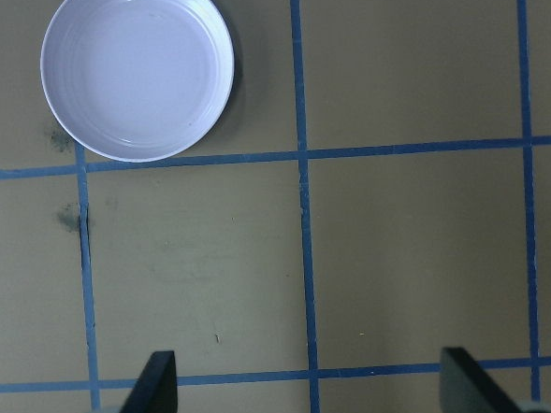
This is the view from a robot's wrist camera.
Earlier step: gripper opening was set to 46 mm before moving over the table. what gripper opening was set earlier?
46 mm
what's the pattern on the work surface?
blue grid lines
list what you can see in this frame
A pale round plate, a tan surface with blue lines, and two dark gripper fingers at the bottom edge.
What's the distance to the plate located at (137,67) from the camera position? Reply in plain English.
Relative to the camera, the plate located at (137,67) sits at a depth of 461 millimeters.
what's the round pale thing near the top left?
It's an empty plate.
